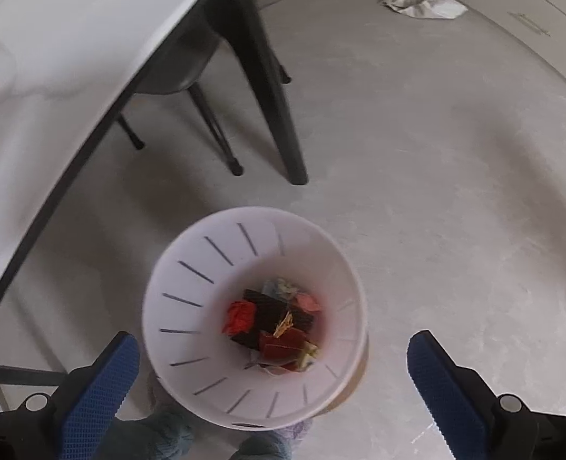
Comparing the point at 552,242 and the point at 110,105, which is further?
the point at 552,242

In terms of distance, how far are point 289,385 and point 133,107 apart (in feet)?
4.022

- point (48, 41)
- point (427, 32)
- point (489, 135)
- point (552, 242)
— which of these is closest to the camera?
point (48, 41)

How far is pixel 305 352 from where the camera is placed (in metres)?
0.493

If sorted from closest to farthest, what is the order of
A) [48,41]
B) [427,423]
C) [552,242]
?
[48,41] → [427,423] → [552,242]

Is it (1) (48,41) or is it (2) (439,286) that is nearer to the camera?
(1) (48,41)

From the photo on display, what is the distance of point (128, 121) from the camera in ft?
3.786

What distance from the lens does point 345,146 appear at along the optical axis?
3.265ft

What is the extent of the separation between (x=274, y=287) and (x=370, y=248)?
41.1 cm

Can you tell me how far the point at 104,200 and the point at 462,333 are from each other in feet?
4.055

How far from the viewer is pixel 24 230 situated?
0.152 meters

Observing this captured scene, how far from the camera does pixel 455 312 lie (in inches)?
31.01

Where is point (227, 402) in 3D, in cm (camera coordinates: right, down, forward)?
(-6.7, 21.0, 35.4)

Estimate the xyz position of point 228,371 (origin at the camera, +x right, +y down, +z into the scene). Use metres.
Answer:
(-0.080, 0.212, 0.452)

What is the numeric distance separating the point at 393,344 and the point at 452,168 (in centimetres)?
57.6

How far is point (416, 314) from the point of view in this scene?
80.2 centimetres

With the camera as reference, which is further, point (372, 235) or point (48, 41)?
point (372, 235)

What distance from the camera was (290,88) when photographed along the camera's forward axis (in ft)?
3.622

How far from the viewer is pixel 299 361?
0.487 meters

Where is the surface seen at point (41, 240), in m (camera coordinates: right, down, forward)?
(-0.953, 0.033, 1.026)

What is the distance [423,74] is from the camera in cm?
106.5

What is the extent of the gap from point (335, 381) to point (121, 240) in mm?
899

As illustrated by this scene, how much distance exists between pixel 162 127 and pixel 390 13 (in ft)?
3.769
